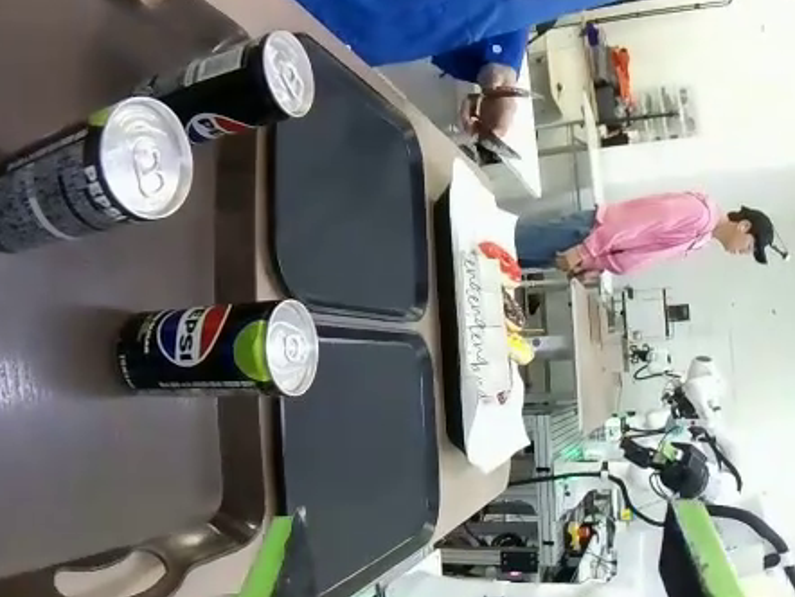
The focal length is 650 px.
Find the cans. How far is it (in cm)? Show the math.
Position in the image: (213, 351)
Opposite edges: (218, 304), (218, 389)
Apparent size = 389 - 304 = 85 px
Actual size: about 4.5 cm
Distance from the camera = focal length * actual size / apparent size = 650 * 4.5 / 85 = 34.4 cm
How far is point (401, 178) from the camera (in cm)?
79.7
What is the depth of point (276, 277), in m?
0.53
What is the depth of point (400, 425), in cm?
74.7
